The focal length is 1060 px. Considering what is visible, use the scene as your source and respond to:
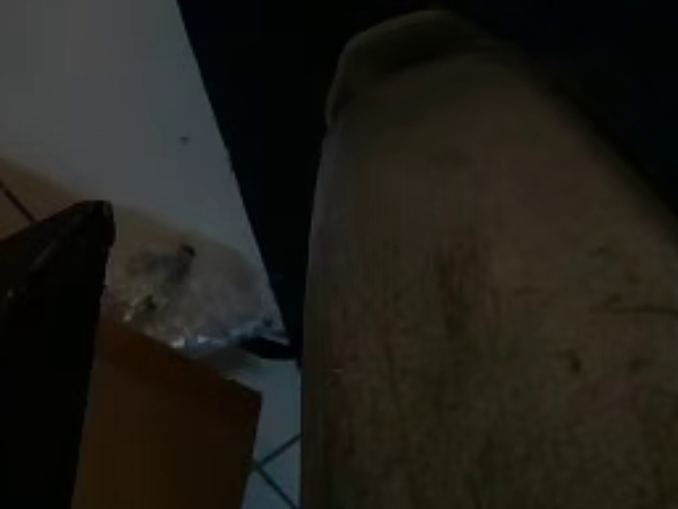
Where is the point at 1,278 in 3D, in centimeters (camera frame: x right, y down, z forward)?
(-2.7, 0.2, 8.8)

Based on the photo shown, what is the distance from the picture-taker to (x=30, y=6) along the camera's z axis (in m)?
0.618

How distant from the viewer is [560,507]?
4.46 inches

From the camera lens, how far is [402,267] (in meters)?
0.154

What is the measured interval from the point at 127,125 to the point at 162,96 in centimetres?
2.9

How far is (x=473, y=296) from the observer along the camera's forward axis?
0.464ft

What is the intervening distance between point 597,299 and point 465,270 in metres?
0.019

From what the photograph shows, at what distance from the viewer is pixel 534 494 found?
0.379 feet

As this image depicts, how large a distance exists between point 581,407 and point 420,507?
0.068 feet

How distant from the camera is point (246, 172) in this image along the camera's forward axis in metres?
0.653

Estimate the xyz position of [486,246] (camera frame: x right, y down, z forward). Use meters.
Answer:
(0.020, -0.001, 0.148)

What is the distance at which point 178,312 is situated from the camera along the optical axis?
62.9cm

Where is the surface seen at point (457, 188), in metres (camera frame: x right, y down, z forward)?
(0.018, -0.010, 0.164)

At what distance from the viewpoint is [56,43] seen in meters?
0.627

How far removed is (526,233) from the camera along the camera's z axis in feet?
0.488

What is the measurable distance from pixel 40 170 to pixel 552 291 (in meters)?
0.552

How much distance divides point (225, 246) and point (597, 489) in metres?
0.563
